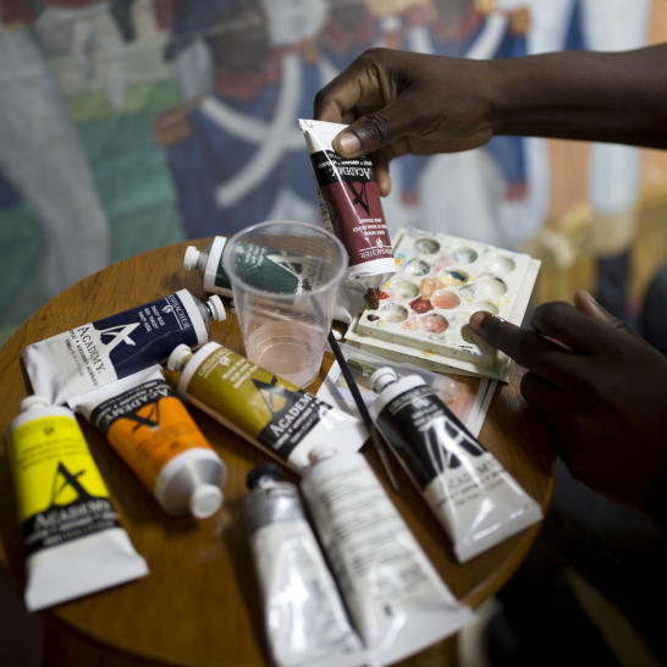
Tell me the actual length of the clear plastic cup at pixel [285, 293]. 9.6 cm
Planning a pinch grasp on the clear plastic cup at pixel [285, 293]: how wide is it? 6.2 cm
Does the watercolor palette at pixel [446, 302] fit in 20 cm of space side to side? yes
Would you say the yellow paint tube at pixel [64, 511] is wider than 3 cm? yes
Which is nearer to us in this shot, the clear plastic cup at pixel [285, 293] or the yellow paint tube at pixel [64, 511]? the yellow paint tube
